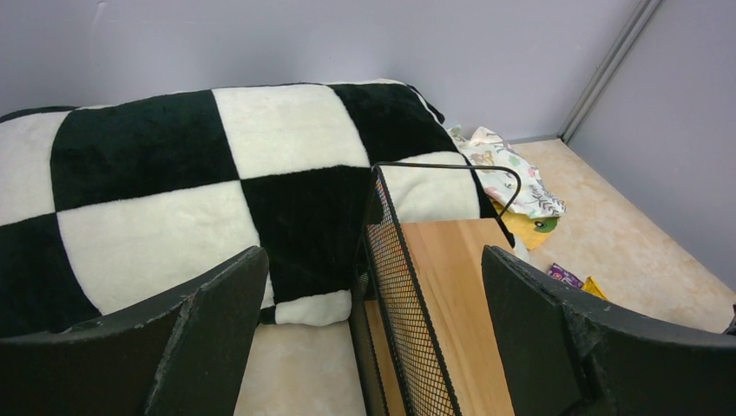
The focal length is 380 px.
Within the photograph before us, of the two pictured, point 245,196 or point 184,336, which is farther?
point 245,196

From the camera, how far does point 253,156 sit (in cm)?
38.9

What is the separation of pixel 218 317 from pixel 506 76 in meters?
0.795

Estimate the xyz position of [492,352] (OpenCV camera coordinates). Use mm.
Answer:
(98, 119, 309)

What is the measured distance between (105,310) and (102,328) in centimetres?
32.0

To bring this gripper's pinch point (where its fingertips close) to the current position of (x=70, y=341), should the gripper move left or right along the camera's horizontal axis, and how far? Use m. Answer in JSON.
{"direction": "left", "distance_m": 0.045}

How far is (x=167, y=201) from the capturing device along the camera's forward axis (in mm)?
343

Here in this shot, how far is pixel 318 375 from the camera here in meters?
0.432

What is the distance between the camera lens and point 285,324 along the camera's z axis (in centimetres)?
46.7

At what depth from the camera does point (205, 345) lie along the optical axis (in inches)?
3.69

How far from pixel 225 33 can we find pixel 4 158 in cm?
29.3

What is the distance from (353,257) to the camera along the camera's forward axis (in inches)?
17.00

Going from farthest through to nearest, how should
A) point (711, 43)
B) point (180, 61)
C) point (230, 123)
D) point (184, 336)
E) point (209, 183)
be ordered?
1. point (711, 43)
2. point (180, 61)
3. point (230, 123)
4. point (209, 183)
5. point (184, 336)

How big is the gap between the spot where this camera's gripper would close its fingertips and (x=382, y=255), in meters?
0.198

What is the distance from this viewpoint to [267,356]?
0.437 metres

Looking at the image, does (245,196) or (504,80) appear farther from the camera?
(504,80)

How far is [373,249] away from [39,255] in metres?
0.280

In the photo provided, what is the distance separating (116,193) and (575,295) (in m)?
0.371

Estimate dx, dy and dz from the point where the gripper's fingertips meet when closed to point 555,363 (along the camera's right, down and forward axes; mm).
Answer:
(44, 18, -59)

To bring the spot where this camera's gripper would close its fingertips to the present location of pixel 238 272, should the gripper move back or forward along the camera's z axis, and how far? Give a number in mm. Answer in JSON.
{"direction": "back", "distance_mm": 33}

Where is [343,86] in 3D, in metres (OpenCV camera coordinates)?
(-0.043, -0.170, 0.521)

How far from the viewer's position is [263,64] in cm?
56.6

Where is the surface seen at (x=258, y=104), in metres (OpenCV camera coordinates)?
(-0.135, -0.121, 0.435)

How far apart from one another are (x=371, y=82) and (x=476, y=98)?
292mm

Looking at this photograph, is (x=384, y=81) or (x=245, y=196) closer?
(x=245, y=196)

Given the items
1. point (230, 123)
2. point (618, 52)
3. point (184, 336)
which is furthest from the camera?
point (618, 52)

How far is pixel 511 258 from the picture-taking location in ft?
0.418
